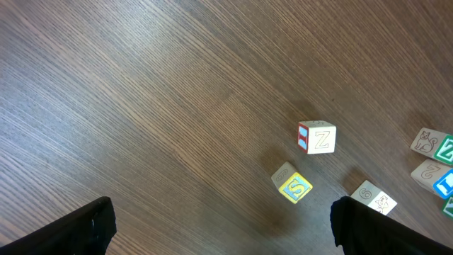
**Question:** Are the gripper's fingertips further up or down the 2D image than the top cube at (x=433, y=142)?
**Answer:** down

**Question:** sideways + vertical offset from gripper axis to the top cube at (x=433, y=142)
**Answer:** right by 9.5 inches; down by 2.3 inches

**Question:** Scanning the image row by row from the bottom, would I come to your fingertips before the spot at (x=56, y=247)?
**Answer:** no

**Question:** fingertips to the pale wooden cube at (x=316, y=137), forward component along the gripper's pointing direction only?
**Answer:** approx. 5.7 inches

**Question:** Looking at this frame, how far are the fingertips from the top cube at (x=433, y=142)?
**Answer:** approx. 11.7 inches

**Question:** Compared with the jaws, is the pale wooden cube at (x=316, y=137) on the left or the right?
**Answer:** right

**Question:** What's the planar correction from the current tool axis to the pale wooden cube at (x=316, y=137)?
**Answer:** right by 3.7 inches; down by 1.7 inches

